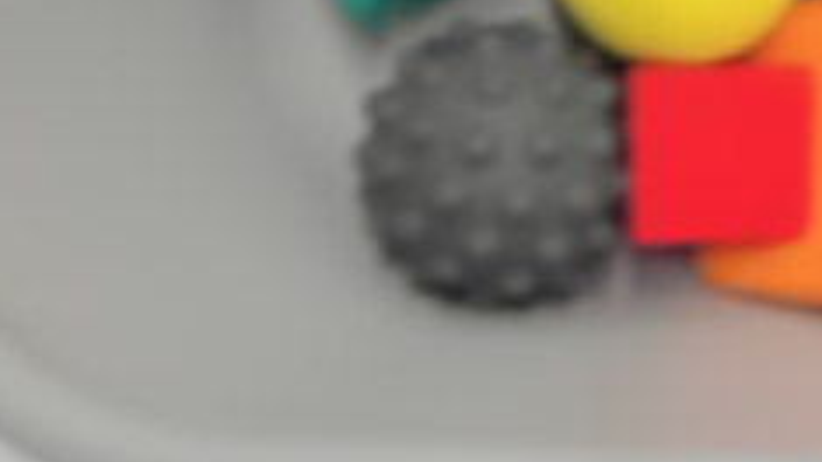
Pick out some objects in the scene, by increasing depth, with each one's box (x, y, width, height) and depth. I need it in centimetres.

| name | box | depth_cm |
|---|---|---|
| dark gray spiky ball | [360, 21, 266, 291] | 39.4 |
| red cube | [626, 66, 189, 182] | 41.6 |

